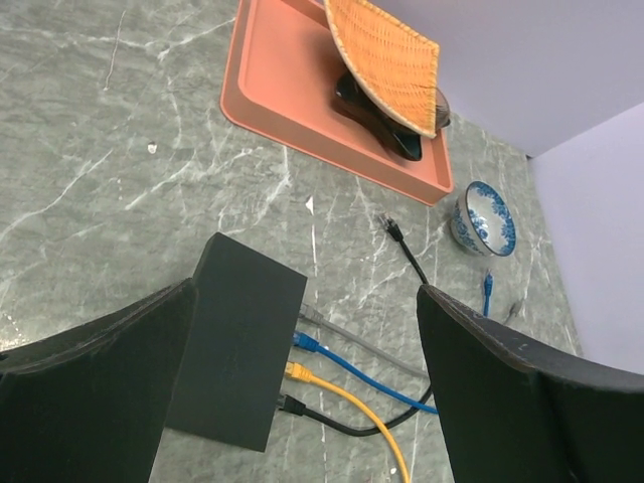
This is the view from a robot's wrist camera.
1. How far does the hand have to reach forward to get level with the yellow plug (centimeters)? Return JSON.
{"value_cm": 5.6}
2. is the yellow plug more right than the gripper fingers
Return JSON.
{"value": false}
